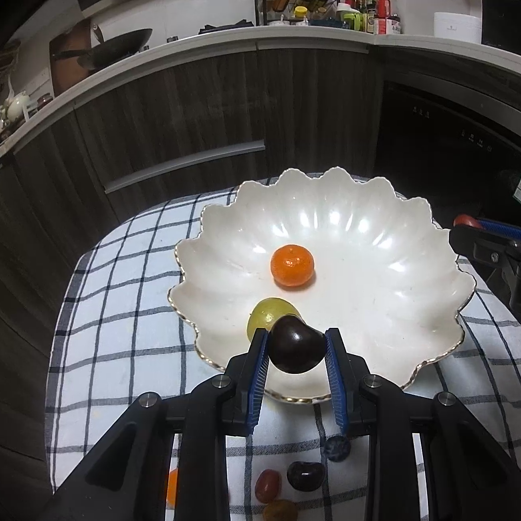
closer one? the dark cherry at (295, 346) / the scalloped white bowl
the dark cherry

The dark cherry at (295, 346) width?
0.027 meters

